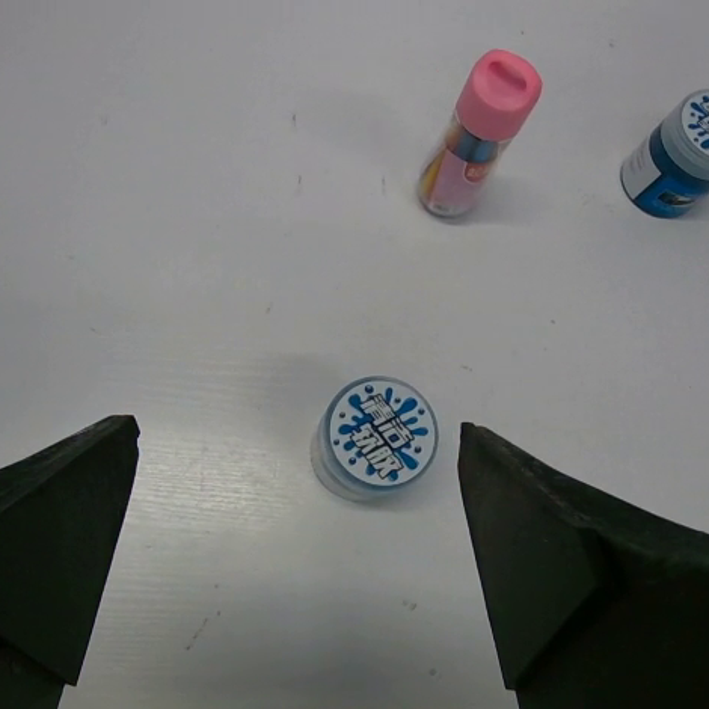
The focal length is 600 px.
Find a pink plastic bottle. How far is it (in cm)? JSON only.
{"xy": [504, 86], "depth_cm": 33.1}
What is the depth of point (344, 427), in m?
0.321
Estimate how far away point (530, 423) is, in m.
0.405
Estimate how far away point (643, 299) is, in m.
0.443
